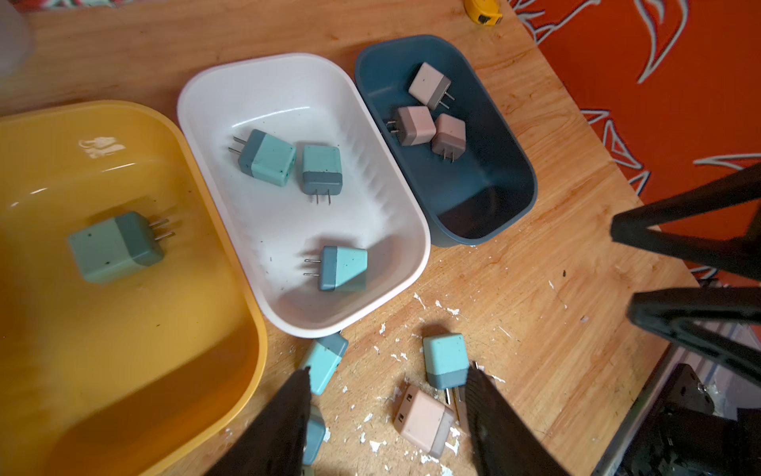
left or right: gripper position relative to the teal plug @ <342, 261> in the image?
right
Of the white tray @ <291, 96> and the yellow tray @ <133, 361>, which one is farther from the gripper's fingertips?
the white tray
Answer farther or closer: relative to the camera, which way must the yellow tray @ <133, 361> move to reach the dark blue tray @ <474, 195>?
farther
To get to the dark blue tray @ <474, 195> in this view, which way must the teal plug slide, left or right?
right
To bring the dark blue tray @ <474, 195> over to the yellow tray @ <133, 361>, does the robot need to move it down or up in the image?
down
